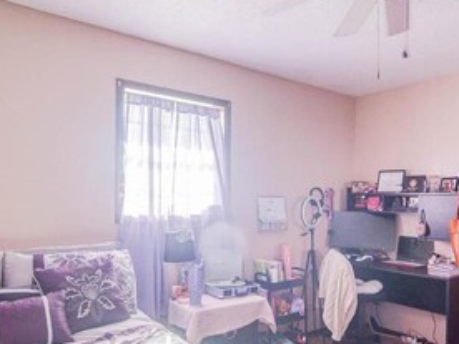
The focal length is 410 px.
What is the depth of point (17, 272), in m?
2.182
